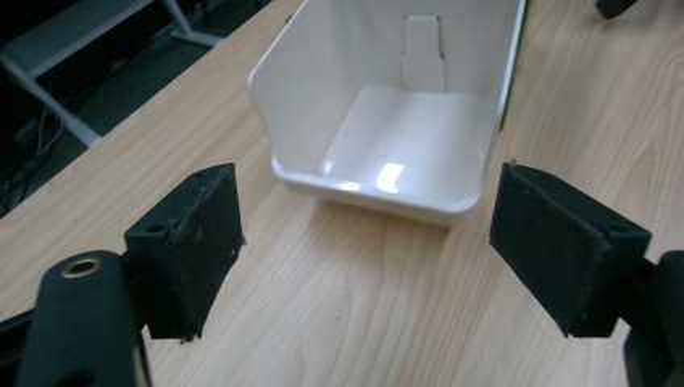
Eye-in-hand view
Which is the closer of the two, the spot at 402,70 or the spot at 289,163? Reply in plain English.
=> The spot at 289,163 is closest.
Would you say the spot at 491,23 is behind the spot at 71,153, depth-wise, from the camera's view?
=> Nope
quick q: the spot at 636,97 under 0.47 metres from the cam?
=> Yep
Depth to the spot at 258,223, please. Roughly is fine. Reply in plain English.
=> 0.28 metres from the camera.
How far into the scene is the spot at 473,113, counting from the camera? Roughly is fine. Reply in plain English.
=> Maybe 0.31 metres.
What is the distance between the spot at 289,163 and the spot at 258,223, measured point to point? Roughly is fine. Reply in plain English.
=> I get 0.05 metres.
